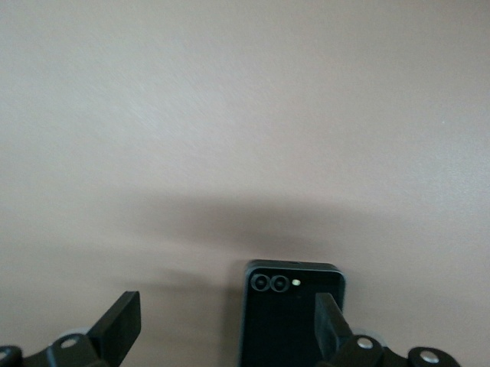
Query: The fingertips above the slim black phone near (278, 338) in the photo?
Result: Yes.
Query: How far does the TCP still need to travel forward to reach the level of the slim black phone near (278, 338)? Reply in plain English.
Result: The along-axis distance from the fingertips to the slim black phone near (278, 338) works out to 1.0 in.
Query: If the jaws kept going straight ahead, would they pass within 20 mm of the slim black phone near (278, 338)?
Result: no
